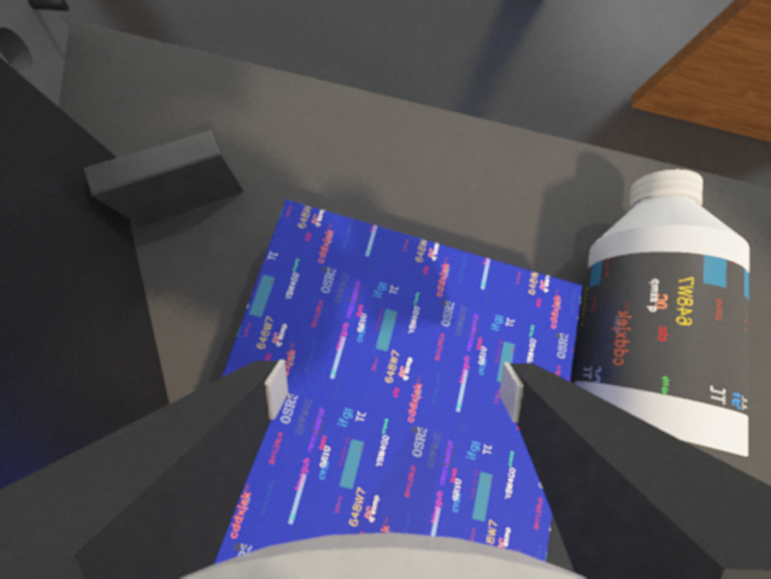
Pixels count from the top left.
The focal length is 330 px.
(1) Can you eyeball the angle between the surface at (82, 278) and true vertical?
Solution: Roughly 0°.
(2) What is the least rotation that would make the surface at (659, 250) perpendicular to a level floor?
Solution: Roughly 46°.
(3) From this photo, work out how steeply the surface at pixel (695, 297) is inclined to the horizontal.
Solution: Roughly 19°.
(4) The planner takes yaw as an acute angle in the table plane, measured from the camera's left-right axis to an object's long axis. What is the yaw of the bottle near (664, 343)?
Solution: Roughly 76°.
